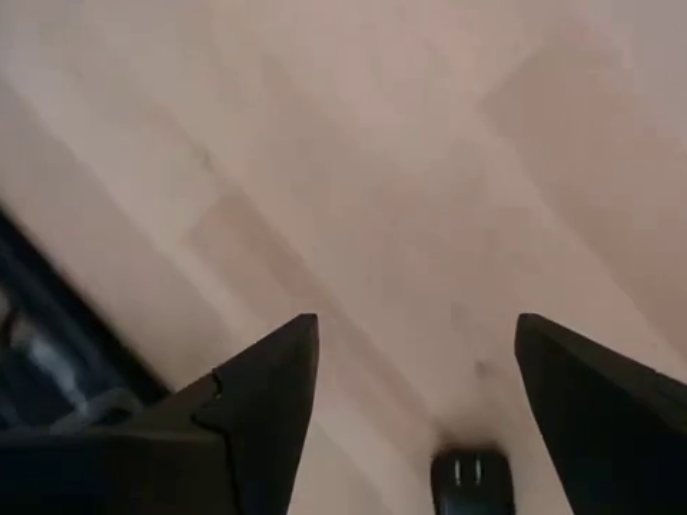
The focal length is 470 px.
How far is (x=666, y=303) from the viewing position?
0.170 metres

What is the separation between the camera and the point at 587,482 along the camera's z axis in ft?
0.246

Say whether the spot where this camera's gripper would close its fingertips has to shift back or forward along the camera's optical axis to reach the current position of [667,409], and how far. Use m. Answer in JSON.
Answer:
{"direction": "back", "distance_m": 0.049}

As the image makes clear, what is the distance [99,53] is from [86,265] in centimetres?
9.4

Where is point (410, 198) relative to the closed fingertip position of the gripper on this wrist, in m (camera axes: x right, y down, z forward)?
(0.008, -0.042, 0.076)

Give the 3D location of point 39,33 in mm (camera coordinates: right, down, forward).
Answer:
(-129, -96, 207)

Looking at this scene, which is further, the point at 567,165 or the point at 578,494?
the point at 567,165

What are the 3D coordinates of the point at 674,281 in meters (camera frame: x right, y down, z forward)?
(0.127, 0.009, 0.167)

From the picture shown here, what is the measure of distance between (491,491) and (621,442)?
0.138 meters

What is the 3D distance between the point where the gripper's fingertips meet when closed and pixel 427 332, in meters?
0.088

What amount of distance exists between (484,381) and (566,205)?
8.0cm

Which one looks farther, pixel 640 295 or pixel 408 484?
pixel 408 484

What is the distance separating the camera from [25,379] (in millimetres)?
223

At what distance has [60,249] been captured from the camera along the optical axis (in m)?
0.227

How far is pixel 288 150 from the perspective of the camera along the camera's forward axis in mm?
192

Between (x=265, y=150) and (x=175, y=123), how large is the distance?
4.1 cm

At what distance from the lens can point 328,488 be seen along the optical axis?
221mm

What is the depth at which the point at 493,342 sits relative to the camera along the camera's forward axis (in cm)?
18.8

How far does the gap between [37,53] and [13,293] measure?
0.111 metres

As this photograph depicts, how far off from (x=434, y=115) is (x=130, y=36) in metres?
0.130

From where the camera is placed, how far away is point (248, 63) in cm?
18.9

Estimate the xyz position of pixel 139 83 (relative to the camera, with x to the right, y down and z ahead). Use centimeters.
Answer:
(-8.5, -7.3, 20.1)

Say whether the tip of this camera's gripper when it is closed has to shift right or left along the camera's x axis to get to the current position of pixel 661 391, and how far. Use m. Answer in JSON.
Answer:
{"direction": "right", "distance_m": 0.027}

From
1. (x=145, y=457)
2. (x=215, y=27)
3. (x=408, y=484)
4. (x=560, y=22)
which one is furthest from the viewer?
(x=408, y=484)

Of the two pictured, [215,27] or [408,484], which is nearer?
[215,27]

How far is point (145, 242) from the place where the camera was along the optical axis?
216mm

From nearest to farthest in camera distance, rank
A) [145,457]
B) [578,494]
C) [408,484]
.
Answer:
1. [145,457]
2. [578,494]
3. [408,484]
